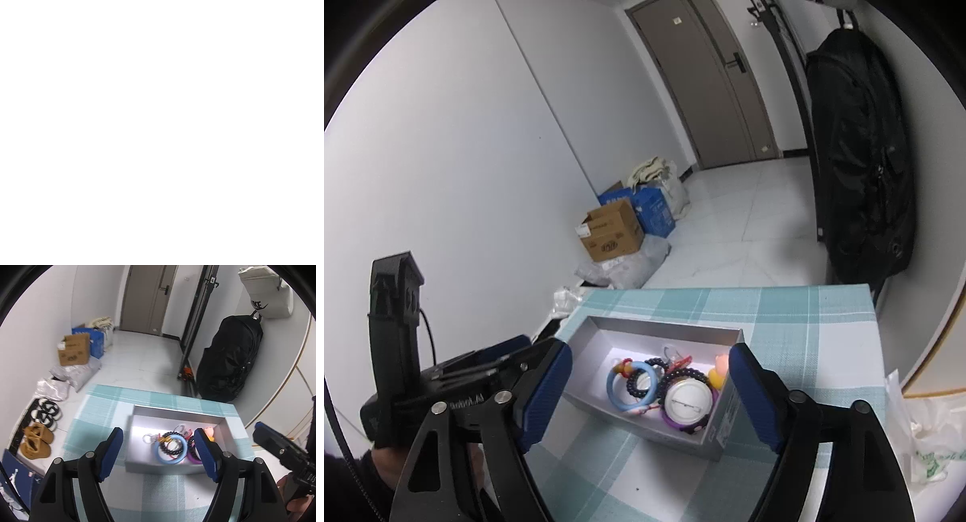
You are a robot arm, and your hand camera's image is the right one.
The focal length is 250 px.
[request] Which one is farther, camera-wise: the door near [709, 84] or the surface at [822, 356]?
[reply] the door near [709, 84]
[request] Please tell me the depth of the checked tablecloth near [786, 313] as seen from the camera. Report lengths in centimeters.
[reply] 24.5 centimeters
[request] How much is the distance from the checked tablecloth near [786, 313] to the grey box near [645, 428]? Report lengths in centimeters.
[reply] 19.2 centimeters
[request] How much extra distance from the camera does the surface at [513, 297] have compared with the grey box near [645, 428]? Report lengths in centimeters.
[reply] 81.8 centimeters
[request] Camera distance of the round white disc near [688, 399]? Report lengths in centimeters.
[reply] 19.3 centimeters
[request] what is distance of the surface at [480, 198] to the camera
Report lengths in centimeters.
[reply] 80.9 centimeters
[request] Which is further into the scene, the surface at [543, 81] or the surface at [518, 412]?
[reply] the surface at [543, 81]
